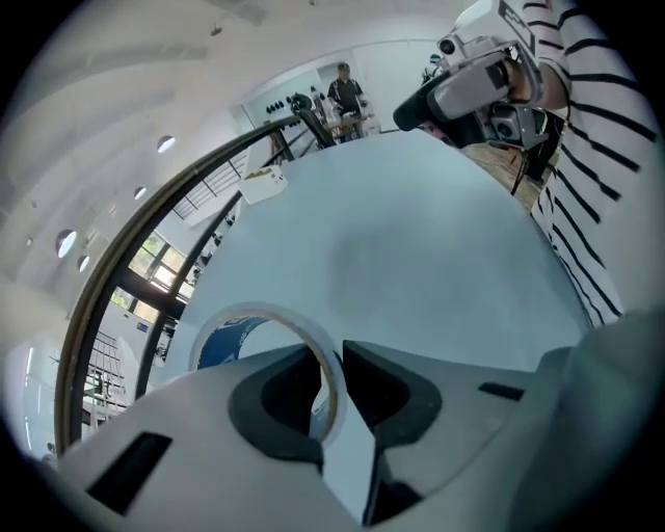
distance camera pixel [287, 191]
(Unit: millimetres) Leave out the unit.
529
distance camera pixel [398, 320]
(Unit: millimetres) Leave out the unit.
180
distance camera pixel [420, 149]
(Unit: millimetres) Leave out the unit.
439
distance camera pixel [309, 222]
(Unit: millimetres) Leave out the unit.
364
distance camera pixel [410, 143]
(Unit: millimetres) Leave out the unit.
487
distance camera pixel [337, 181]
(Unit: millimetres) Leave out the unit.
450
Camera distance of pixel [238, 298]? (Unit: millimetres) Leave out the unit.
296
